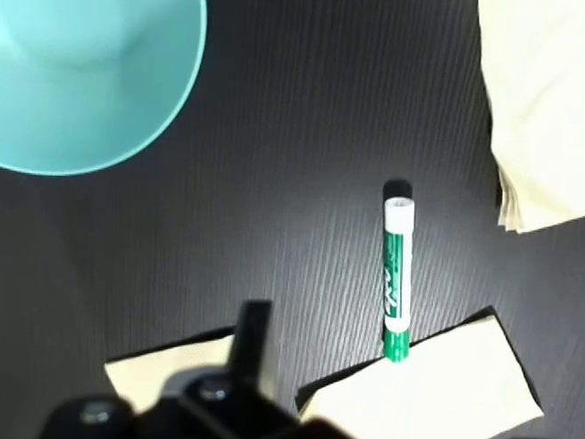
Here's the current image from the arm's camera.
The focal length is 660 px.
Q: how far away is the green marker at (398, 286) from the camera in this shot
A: 43.3 cm
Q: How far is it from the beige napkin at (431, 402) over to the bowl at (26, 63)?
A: 35.2 cm
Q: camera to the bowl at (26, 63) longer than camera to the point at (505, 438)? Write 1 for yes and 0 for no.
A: 0
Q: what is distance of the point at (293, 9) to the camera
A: 37.9 cm
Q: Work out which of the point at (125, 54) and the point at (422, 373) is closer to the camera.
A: the point at (125, 54)
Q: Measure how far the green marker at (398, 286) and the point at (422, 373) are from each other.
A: 7.8 cm
